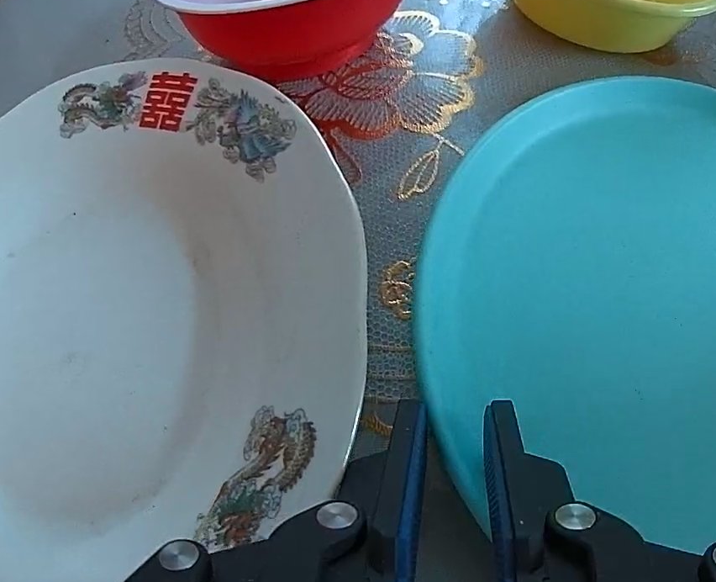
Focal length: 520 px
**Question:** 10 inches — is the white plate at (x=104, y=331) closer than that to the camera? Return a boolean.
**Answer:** true

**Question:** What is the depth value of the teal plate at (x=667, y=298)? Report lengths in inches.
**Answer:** 5.5 inches

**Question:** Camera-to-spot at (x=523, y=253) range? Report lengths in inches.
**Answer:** 5.9 inches

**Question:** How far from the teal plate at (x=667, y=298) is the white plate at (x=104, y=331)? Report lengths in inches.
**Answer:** 7.0 inches

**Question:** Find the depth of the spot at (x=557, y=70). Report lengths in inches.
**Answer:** 7.6 inches

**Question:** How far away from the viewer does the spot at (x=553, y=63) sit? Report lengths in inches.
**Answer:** 7.7 inches

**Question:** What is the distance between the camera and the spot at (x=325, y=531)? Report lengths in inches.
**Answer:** 3.0 inches

